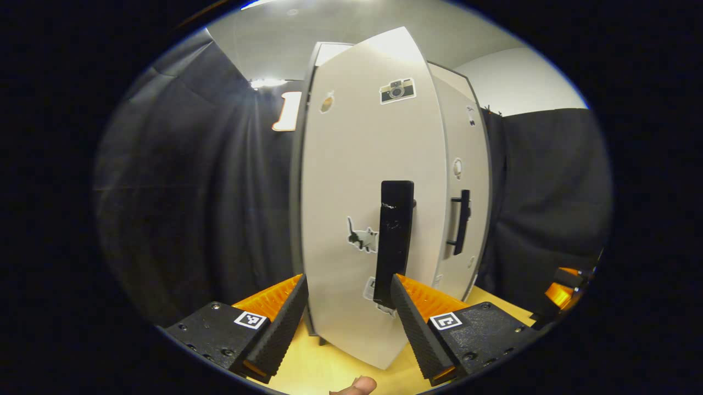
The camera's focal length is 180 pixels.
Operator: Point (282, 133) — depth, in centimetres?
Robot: 81.9
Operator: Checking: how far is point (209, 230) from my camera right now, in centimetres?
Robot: 57.9
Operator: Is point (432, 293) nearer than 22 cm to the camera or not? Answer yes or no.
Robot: yes
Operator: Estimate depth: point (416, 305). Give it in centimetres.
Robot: 8.8
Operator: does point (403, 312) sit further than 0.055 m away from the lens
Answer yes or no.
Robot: yes
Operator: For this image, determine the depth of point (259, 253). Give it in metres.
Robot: 0.855
